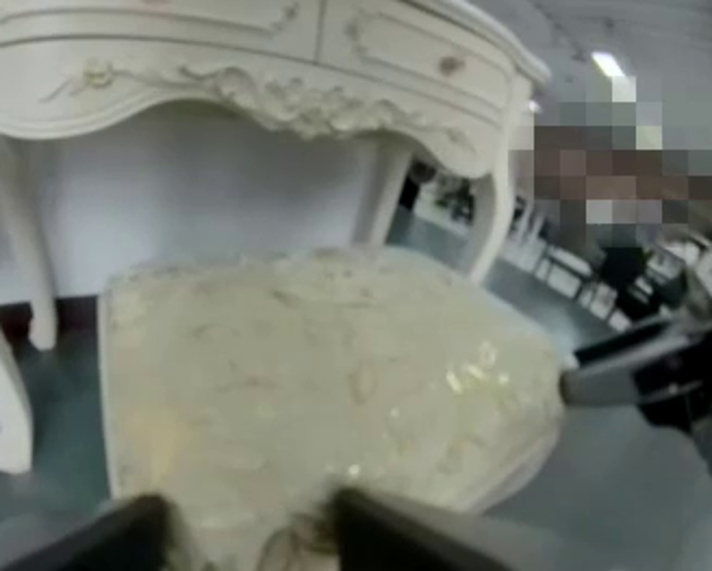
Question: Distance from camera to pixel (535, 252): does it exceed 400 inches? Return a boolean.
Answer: false

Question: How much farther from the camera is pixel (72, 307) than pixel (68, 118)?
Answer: Just about 15.5 inches.

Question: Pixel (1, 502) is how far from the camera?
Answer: The depth is 9.0 inches.

